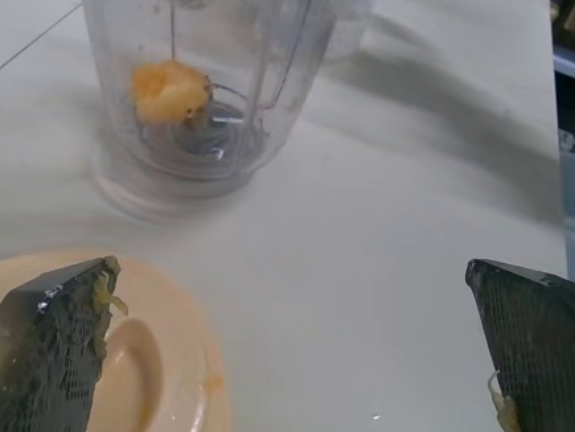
Checking: how far is the surface at (217, 398) from my camera right now, in inches? Number only.

7.9

distance camera the surface at (52, 424)
Report lengths in inches. Number only.

2.6

The surface at (57, 305) closer than the surface at (528, 116)? Answer yes or no.

Yes

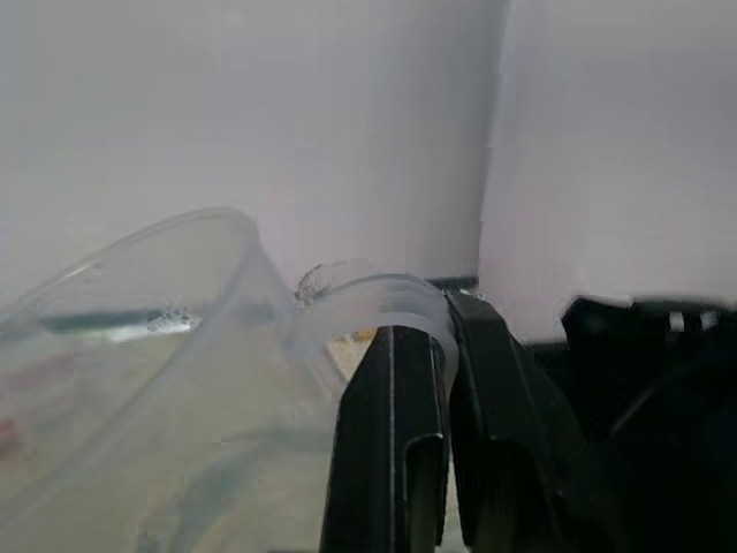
Checking: how far is the surface at (476, 358) from my camera right now, in inches? Number only.

2.9

distance camera the surface at (466, 366)
Report lengths in inches. Number only.

2.9

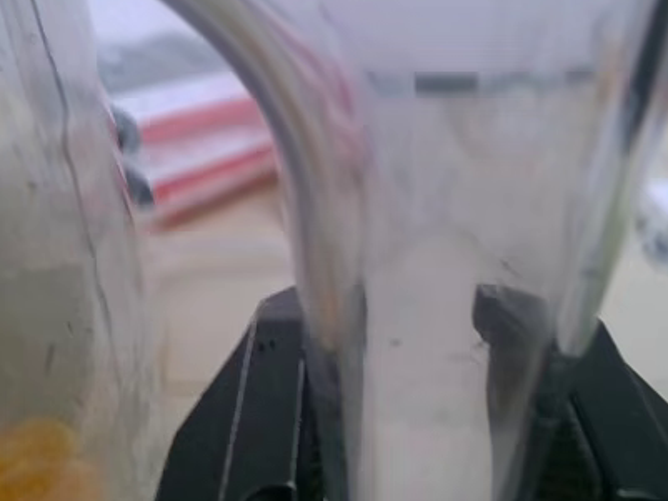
Checking: how far is the surface at (567, 451) from my camera right now, in inches? Number only.

2.6

distance camera the surface at (617, 370)
Report lengths in inches. Number only.

2.8

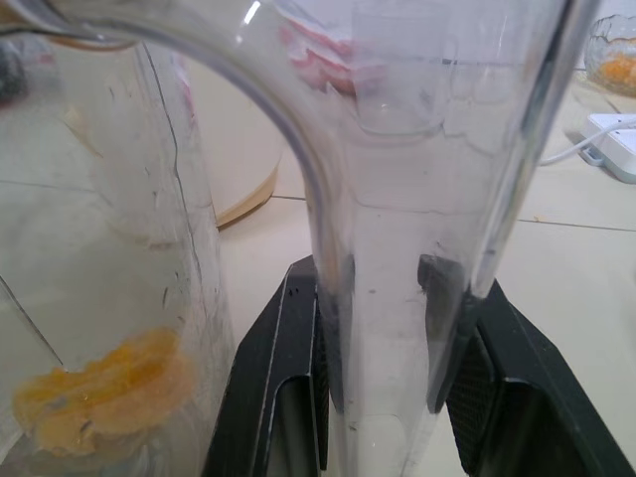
Checking: how far is the surface at (496, 363) from my camera right now, in inches? Number only.

2.4

distance camera the surface at (321, 438)
Report lengths in inches. Number only.

2.7

